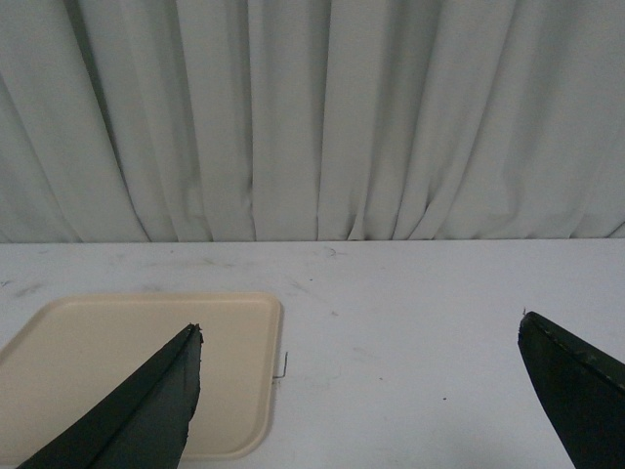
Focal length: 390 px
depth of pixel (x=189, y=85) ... 47.5 centimeters
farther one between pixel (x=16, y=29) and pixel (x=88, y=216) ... pixel (x=88, y=216)
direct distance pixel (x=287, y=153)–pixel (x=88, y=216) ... 33.4 centimeters
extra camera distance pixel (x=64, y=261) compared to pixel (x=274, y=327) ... 13.9 centimeters
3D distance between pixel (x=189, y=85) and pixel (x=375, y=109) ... 23.1 centimeters
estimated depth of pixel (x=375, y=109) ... 48.5 centimeters
